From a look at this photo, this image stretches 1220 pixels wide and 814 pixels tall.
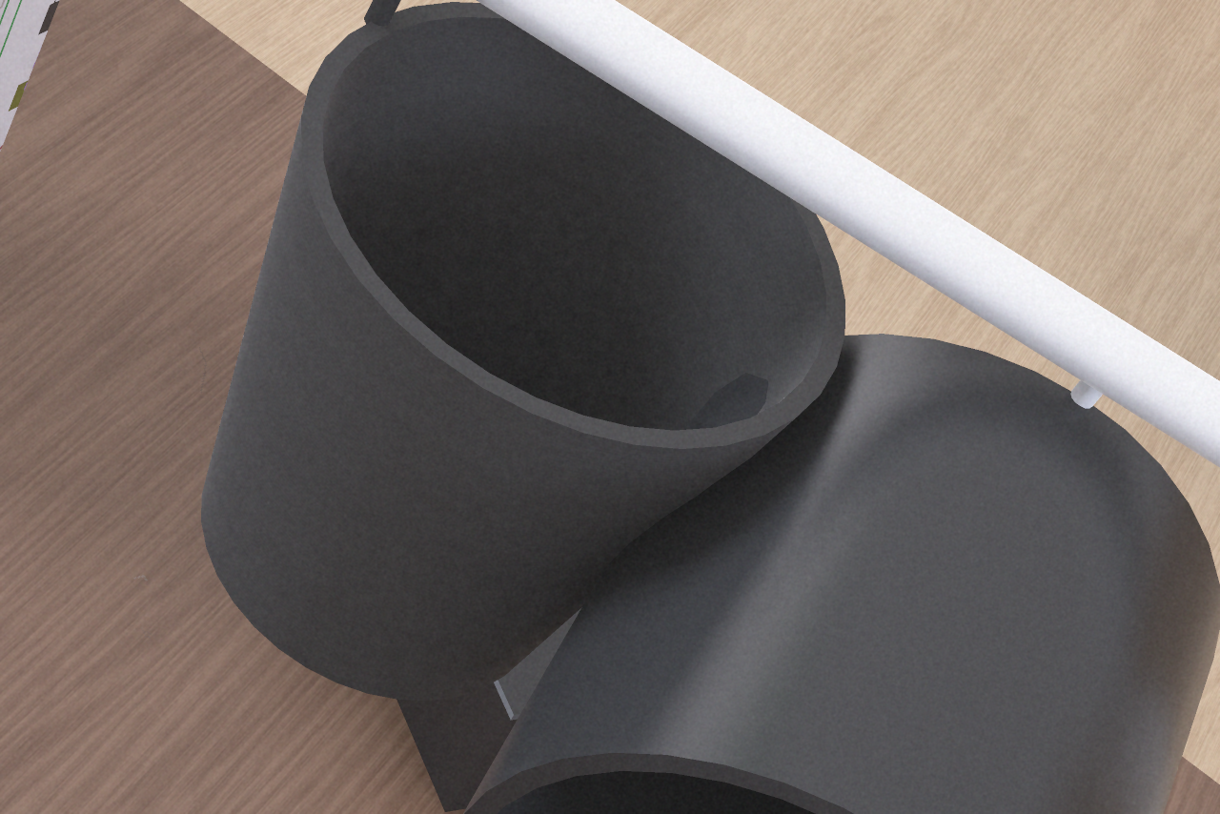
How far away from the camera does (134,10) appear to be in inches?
31.17

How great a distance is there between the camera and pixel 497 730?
63.1cm

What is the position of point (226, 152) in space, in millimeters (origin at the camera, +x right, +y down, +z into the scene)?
(-108, -72, 769)

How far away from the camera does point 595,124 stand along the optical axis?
405 millimetres

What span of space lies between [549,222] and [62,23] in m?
0.397

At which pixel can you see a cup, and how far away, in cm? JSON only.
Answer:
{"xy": [540, 279], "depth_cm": 42.0}

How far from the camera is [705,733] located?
1.069 ft

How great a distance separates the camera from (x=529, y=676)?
63.5 cm

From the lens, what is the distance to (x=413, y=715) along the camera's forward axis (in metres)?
0.661

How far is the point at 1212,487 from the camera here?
2.155 meters

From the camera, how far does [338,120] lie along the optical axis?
0.379m

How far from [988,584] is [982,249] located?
0.047 m

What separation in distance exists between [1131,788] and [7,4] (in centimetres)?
34.5

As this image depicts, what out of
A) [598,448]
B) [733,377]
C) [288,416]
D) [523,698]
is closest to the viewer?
[598,448]

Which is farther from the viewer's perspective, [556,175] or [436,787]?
[436,787]

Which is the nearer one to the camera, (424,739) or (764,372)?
(764,372)

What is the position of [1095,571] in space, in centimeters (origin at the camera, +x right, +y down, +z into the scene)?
(6.4, 2.2, 36.0)

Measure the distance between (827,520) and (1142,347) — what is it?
5.1 centimetres
